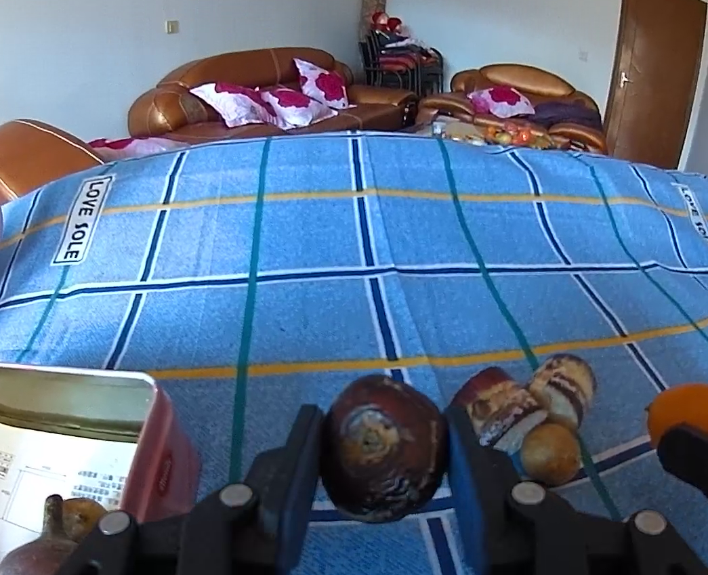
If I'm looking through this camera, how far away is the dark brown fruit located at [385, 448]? I'd say 4.0 in.
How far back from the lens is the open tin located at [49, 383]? Roughly 5.6 in from the viewpoint.
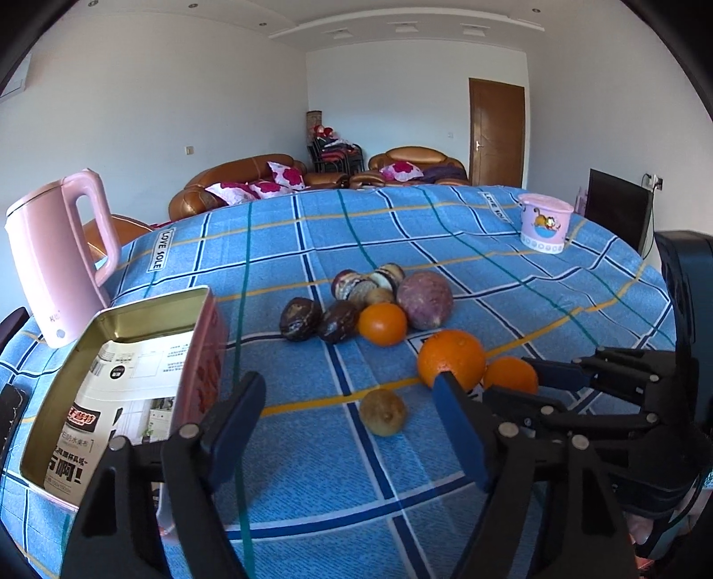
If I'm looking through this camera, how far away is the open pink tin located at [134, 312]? I'd say 8.3 in.
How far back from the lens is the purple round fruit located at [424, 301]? Roughly 8.0 in from the viewpoint.
